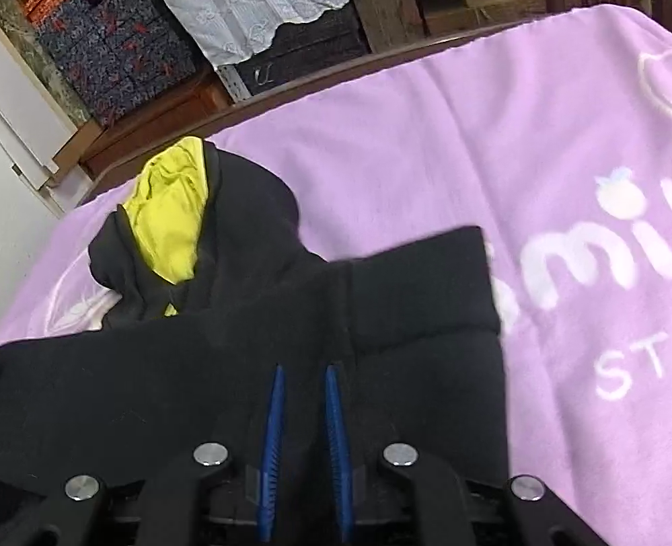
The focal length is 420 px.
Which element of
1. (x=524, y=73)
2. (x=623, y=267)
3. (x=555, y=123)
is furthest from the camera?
(x=524, y=73)

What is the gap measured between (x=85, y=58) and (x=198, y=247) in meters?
1.350

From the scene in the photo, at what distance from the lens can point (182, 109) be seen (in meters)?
1.124

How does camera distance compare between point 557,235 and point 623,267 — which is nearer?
point 623,267

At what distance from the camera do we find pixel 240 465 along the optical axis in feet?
0.239

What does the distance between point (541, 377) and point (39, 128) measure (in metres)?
1.535

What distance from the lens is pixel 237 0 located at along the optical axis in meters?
0.829

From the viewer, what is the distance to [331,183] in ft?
1.038

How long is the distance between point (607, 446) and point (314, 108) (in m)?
0.407

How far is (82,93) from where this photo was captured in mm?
1219

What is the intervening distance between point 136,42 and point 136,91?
19.0 centimetres

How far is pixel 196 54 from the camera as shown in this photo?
3.687 feet

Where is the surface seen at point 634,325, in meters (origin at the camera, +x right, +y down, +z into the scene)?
(0.139, 0.024, 0.154)

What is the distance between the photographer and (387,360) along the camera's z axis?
154 millimetres

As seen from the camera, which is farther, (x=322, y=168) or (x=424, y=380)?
(x=322, y=168)

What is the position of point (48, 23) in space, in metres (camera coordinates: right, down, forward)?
(-0.998, -0.897, 0.999)

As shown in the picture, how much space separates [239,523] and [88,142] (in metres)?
1.597

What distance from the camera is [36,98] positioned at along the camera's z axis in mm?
1069

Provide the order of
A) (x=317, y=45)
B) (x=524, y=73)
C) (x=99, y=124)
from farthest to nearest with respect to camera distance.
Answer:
1. (x=99, y=124)
2. (x=317, y=45)
3. (x=524, y=73)

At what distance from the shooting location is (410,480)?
0.069 m

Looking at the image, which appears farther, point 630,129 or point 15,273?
point 15,273

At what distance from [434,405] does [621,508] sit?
0.304ft

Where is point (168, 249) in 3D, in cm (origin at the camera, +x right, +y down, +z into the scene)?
(-12.6, -1.8, 29.4)
